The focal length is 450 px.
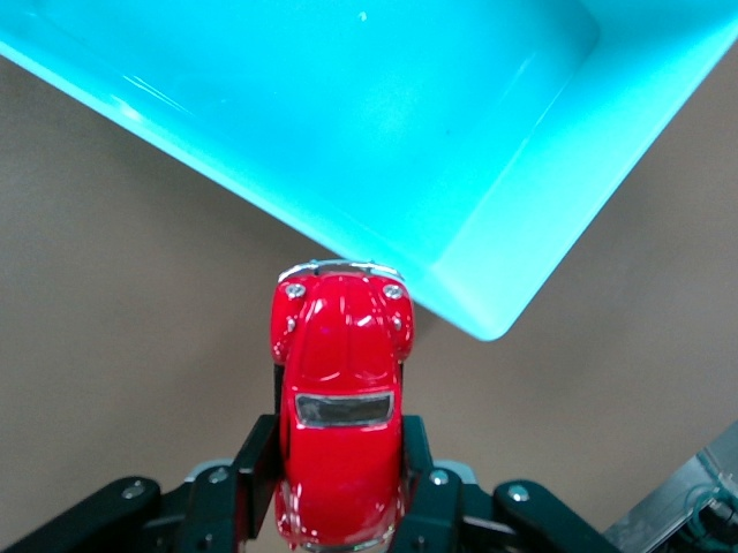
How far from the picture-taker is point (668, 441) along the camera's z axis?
46.9 cm

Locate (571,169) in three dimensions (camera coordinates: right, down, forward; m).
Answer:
(0.114, -0.062, 0.254)

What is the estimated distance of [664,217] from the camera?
351 mm

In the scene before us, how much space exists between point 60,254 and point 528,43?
31.7cm

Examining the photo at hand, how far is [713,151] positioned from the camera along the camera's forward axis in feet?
1.095

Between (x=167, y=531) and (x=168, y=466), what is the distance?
281 mm

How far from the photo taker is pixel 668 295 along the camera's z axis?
0.385 meters

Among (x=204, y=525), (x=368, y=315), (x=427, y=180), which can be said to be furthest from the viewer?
(x=427, y=180)

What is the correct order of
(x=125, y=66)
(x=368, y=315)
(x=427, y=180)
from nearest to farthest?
1. (x=368, y=315)
2. (x=125, y=66)
3. (x=427, y=180)

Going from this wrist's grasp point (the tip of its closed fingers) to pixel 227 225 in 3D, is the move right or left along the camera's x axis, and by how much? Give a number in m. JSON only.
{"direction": "left", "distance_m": 0.080}

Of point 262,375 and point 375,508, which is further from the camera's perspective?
point 262,375

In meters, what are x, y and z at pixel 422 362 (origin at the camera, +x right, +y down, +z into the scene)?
(0.041, 0.068, 0.362)

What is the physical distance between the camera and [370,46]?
260 mm

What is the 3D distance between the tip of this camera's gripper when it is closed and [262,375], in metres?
0.183

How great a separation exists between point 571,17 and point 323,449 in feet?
0.972

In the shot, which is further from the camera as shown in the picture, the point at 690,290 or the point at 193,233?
the point at 690,290

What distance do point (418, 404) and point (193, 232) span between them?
22.8 centimetres

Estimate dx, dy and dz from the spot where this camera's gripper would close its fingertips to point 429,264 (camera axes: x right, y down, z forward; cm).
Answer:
(5.1, -7.0, 15.1)

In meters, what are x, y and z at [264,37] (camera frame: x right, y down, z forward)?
(-0.059, -0.134, 0.246)

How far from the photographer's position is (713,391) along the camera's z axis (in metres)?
0.447

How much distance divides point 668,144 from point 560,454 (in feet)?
0.986

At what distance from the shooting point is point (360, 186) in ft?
0.951

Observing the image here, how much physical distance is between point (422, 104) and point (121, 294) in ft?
0.749

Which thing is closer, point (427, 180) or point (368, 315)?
point (368, 315)

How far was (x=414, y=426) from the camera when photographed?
0.147m

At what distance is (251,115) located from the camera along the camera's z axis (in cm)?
25.9

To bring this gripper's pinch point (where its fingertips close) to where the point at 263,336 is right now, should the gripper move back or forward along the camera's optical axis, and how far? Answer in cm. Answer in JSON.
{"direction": "forward", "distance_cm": 15.5}
